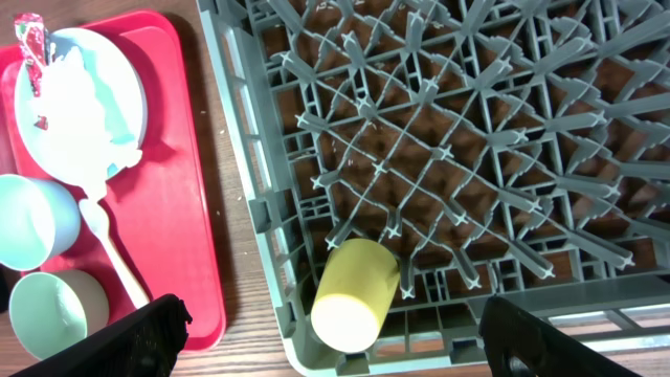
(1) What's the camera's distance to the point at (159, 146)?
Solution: 41.1 cm
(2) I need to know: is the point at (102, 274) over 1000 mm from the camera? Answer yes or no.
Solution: No
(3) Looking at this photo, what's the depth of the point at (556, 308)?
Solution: 29.1 cm
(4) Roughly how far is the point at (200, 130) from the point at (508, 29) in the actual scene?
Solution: 34.1 cm
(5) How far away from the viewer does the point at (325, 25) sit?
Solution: 35.2 cm
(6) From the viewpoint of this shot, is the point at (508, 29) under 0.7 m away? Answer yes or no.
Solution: Yes
